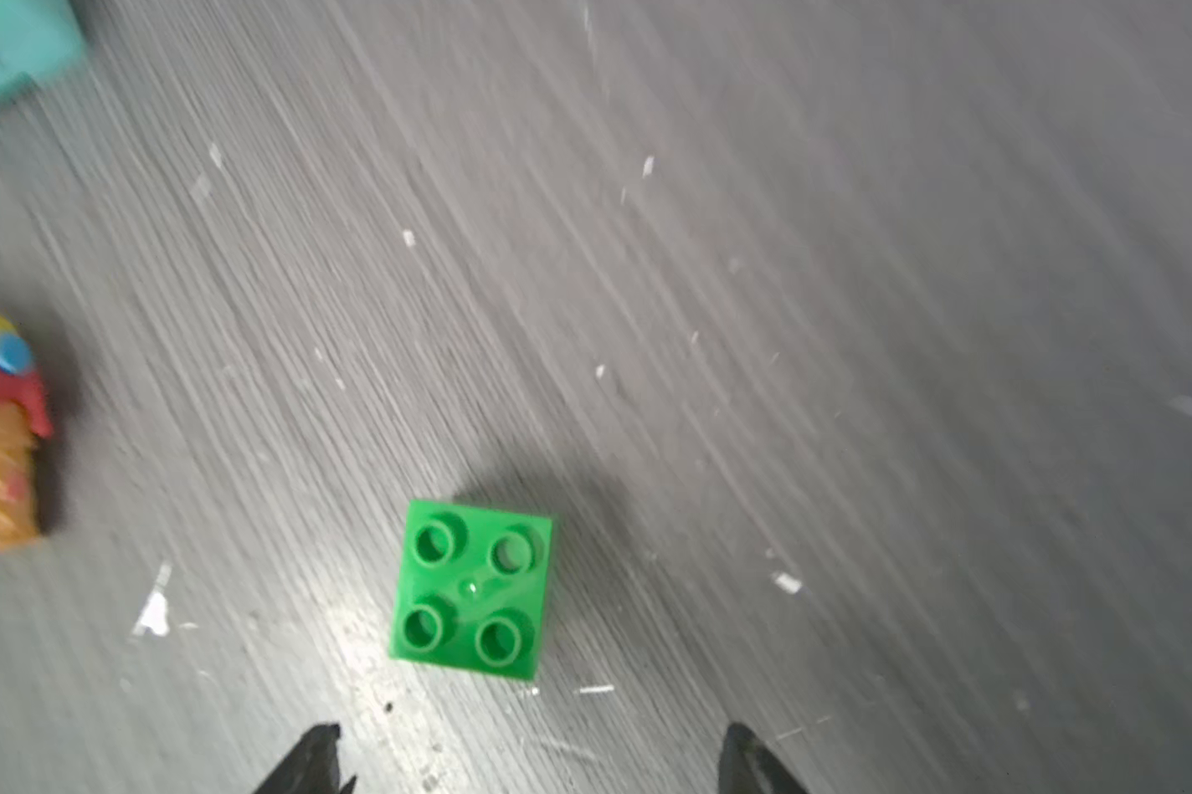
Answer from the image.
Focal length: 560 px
The width of the small green four-stud brick located at (x=471, y=590) is 1.2 inches.
The camera sees the small green four-stud brick located at (x=471, y=590) at a depth of 4.6 inches.
